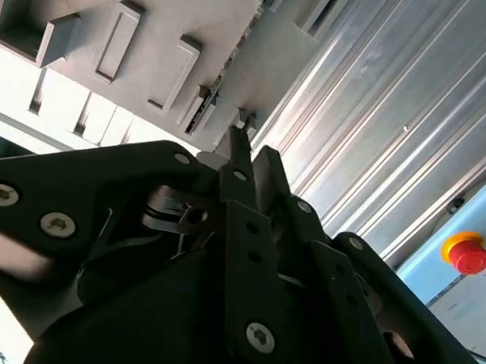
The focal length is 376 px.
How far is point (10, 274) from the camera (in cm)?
7.1
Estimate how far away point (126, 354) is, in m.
0.060
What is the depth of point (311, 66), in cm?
28.6
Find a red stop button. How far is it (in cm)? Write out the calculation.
Pixel: (470, 254)
Opposite edges: (456, 234), (472, 274)
Apparent size = sqrt((472 - 456)**2 + (274 - 234)**2) = 43 px
True size ~ 3.6 cm
Distance from the camera = focal length * true size / apparent size = 376 * 3.6 / 43 = 31.5 cm
